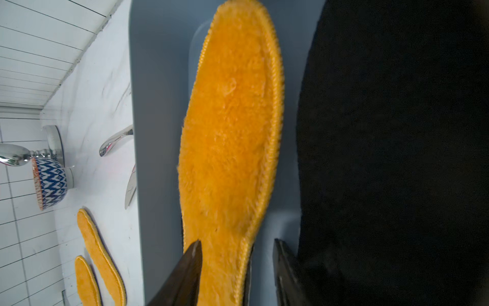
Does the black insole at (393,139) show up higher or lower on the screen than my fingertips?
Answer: Higher
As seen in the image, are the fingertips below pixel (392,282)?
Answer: No
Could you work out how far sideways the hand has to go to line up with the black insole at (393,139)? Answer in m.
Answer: Right 0.052 m
